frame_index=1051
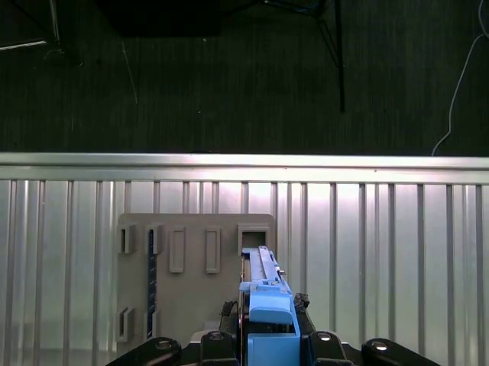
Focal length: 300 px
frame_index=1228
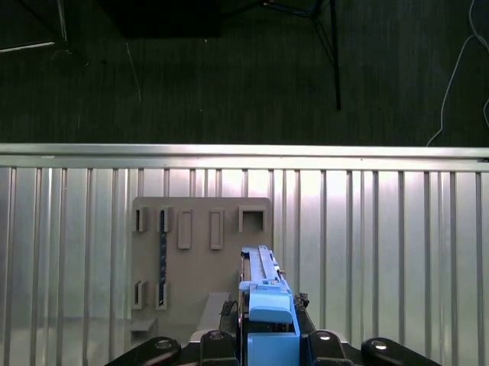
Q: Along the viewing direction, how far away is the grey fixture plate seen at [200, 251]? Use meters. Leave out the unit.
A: 0.442
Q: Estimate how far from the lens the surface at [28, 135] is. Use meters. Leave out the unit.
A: 1.265
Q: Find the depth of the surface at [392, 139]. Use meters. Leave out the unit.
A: 1.247
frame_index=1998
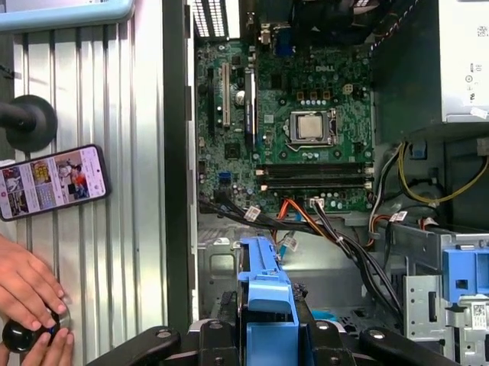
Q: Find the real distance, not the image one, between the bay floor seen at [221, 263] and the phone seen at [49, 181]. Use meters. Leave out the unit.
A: 0.272
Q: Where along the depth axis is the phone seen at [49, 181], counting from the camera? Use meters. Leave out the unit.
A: 0.428
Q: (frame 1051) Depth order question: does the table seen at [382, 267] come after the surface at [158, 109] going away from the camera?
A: no
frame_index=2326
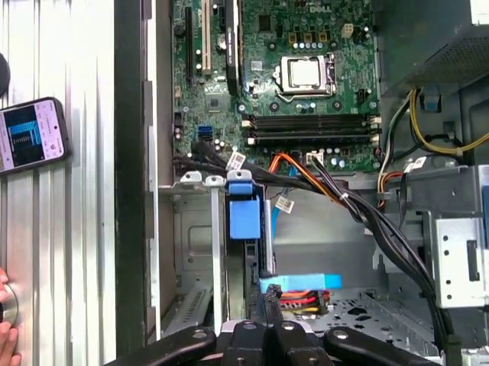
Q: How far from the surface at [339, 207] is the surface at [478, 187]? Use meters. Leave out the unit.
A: 0.168
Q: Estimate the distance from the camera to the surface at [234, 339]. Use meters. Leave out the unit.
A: 0.104
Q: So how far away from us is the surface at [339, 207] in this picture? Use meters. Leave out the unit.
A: 0.369
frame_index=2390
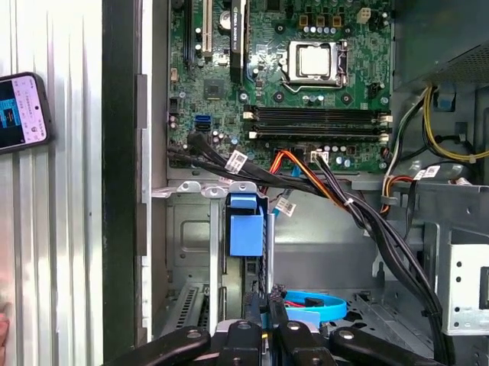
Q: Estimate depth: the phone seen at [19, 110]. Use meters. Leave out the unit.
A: 0.323
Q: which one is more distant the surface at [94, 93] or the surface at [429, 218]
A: surface at [94, 93]
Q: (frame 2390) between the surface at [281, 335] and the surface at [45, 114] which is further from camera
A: surface at [45, 114]
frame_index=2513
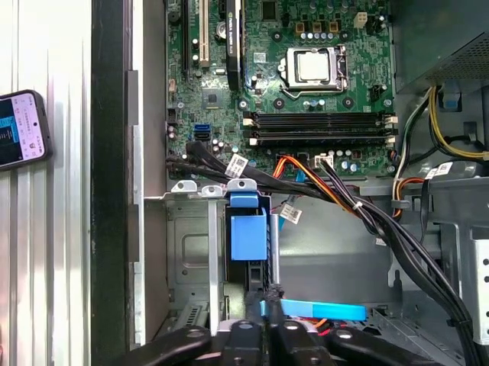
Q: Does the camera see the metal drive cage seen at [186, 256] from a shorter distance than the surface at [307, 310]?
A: no
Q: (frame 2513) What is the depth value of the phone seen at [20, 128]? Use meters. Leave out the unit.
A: 0.321
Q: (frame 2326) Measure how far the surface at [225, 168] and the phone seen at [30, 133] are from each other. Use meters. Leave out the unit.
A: 0.251
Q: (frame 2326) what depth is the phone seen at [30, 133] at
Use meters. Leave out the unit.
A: 0.358
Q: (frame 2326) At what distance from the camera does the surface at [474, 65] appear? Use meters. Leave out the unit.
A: 0.290
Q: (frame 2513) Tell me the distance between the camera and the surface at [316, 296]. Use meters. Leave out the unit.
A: 0.330
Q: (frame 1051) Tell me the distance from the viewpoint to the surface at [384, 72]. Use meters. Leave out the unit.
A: 1.213
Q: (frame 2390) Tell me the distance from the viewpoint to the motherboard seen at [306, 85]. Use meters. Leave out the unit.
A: 0.330
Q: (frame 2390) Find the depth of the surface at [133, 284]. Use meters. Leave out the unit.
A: 0.175
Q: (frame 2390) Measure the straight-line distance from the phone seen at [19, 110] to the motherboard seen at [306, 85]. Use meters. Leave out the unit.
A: 0.312
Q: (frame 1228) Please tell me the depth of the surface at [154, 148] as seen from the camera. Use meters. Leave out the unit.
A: 0.457
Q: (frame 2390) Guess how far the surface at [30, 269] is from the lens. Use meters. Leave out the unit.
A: 0.343
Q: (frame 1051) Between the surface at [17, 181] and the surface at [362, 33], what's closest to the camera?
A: surface at [17, 181]
